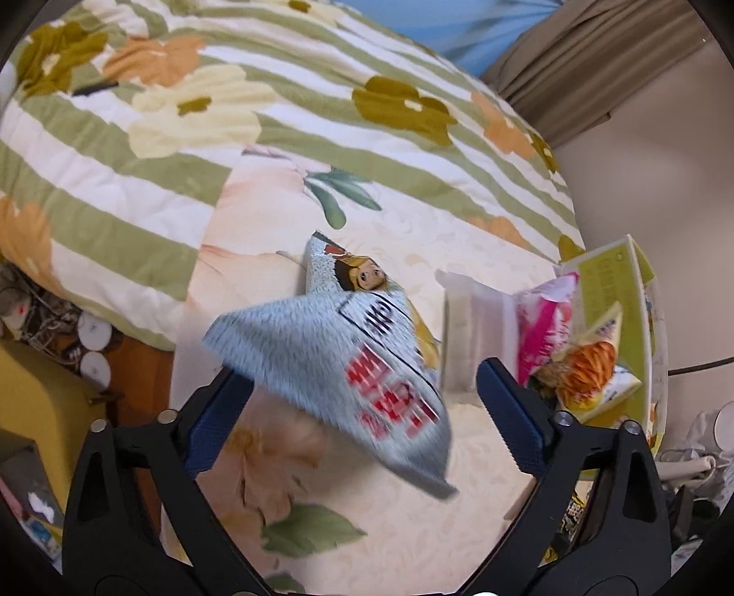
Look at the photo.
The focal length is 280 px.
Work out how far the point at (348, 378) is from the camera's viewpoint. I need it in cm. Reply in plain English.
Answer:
Relative to the camera, the point at (348, 378) sits at a depth of 8.8 cm.
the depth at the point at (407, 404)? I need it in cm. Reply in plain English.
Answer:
In camera coordinates, the point at (407, 404) has a depth of 9.6 cm.
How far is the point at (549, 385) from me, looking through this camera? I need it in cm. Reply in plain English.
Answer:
The z-distance from the camera to the point at (549, 385) is 22.1 cm.
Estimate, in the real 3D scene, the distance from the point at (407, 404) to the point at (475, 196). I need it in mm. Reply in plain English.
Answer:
From the point at (407, 404) to the point at (475, 196) it is 582 mm.
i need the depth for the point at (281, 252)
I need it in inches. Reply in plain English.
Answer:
Seen from the camera, the point at (281, 252) lies at a depth of 6.7 in.
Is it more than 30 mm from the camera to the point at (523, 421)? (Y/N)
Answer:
Y.
